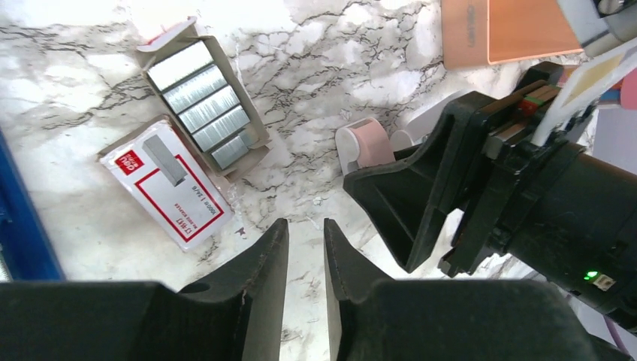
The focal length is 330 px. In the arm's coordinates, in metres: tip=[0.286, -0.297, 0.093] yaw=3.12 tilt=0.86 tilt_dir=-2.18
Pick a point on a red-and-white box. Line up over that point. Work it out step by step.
Red-and-white box: at (151, 163)
Where the gripper would land: (243, 193)
Offset right in the picture: about -0.055 m
Offset up in the picture: about 0.026 m
Picture right, in the arm's axes = (cos(yaw), sin(yaw)) = (cos(3.12), sin(3.12)) = (-1.000, 0.022)
Picture up, in the arm's axes = (-sin(yaw), cos(yaw)) = (-0.022, -1.000)
Move = offset right * picture right + offset up * picture up = -0.055 * (-1.000, 0.022) + 0.026 * (-0.022, -1.000) = (0.054, -0.027) m
Goal = tip + move = (0.286, -0.297) + (0.054, -0.027) = (0.340, -0.324) m
Distance to move = sqrt(0.054^2 + (-0.027)^2) = 0.060 m
Lined up before moving (within 0.02 m)? 0.060 >= 0.02, so no
